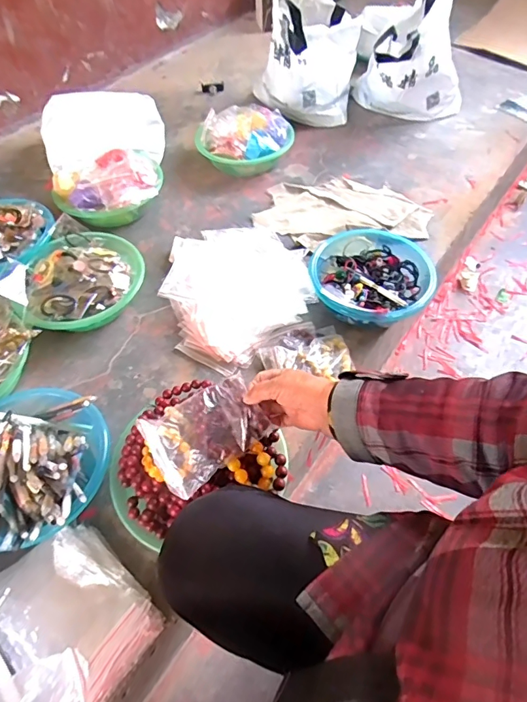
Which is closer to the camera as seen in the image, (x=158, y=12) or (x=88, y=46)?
(x=88, y=46)

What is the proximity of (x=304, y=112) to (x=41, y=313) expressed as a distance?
914 millimetres

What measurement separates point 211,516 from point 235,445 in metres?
0.14

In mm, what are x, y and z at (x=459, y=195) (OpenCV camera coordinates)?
(465, -370, 1053)

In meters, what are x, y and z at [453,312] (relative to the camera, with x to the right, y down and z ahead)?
(0.463, -0.093, 1.081)

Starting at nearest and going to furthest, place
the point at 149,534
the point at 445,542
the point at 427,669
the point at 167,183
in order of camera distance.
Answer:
the point at 427,669 → the point at 445,542 → the point at 149,534 → the point at 167,183

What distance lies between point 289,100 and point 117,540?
116.4 centimetres

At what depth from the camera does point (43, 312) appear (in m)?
0.77

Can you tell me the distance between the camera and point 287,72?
46.35 inches

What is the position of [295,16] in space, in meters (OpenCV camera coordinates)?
(0.081, -0.852, 1.128)

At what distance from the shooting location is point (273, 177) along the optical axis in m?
1.13

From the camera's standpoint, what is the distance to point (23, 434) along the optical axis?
63.6cm

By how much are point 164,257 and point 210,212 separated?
181mm

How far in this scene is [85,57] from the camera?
4.522 ft

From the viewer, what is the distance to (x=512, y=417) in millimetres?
345

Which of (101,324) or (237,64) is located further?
(237,64)

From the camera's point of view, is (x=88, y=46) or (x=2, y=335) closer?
(x=2, y=335)

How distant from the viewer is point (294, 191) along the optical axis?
1.07 metres

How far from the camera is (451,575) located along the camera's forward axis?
0.23 metres

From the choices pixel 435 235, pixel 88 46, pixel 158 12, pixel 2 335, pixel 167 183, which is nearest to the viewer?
pixel 2 335

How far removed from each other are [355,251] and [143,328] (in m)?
0.46

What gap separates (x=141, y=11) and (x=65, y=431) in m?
1.45

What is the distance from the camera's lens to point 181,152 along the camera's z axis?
1200 millimetres
